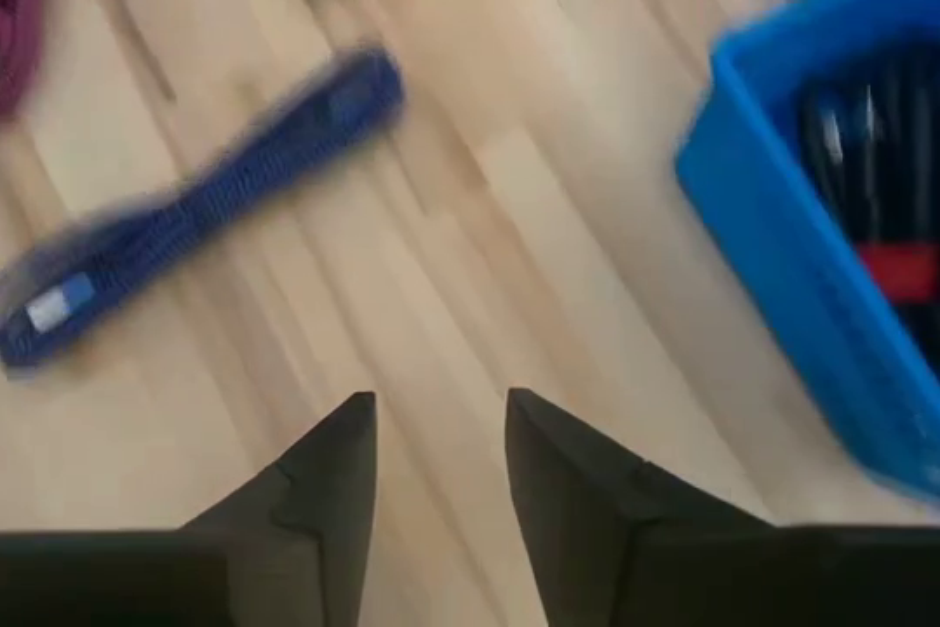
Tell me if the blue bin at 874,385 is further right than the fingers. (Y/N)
Y
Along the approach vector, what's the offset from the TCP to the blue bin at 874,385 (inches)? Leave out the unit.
1.6
